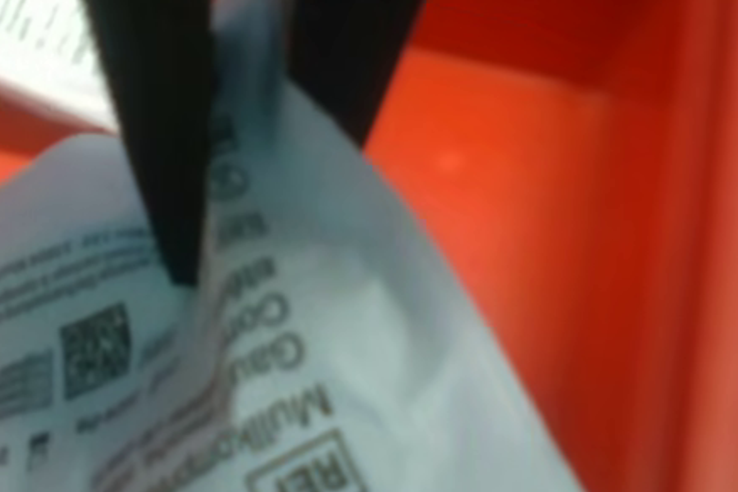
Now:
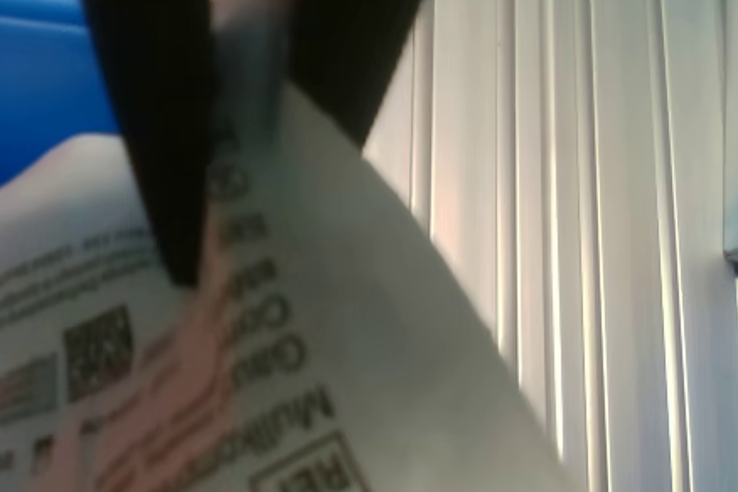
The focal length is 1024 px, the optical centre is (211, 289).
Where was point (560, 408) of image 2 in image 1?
out of view
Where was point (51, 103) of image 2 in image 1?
out of view
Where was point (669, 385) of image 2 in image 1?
out of view
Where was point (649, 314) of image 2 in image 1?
out of view
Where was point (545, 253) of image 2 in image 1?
out of view
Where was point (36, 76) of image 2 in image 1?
out of view
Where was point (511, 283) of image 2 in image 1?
out of view
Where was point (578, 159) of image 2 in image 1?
out of view
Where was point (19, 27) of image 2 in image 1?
out of view
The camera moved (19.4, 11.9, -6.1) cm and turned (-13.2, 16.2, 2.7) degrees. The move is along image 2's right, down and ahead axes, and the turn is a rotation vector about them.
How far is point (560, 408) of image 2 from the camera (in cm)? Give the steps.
Same point in image 1: out of view, so can't triangulate
Depth: about 42.3 cm
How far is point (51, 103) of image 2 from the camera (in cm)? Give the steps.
Same point in image 1: out of view, so can't triangulate
Depth: about 30.0 cm
